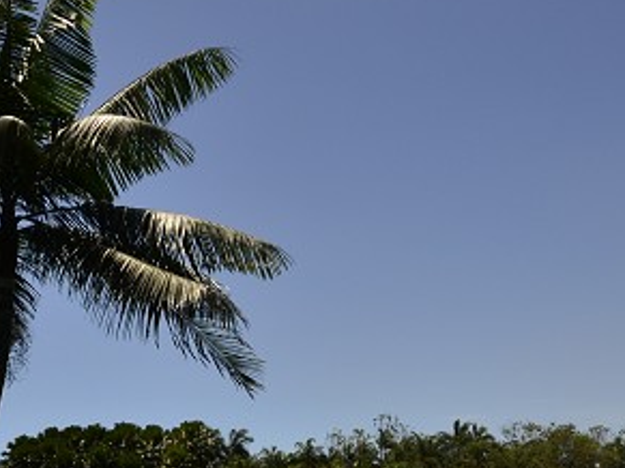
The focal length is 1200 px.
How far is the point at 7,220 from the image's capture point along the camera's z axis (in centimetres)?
1649

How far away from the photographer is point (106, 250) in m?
16.7

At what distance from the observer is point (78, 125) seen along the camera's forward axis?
1601cm

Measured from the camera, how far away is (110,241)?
55.3 feet

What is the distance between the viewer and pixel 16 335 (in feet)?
56.1

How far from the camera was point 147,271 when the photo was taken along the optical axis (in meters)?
16.0

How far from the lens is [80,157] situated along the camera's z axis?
53.2ft

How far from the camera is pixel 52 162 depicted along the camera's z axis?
53.3ft
